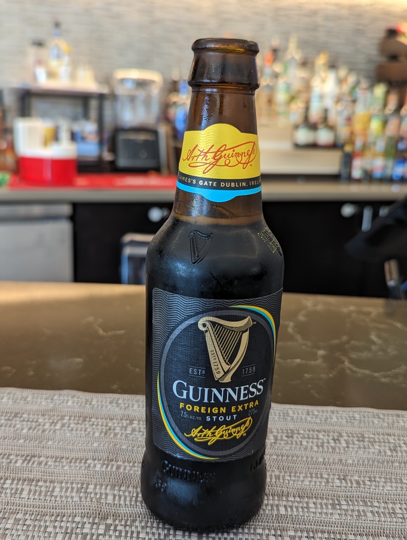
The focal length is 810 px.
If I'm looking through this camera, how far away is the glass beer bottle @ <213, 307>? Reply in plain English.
About 0.333 m from the camera.

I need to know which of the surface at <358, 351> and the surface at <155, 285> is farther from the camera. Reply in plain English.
It would be the surface at <358, 351>.

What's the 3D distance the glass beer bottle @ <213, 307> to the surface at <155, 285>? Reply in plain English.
Straight line: 0.027 m.

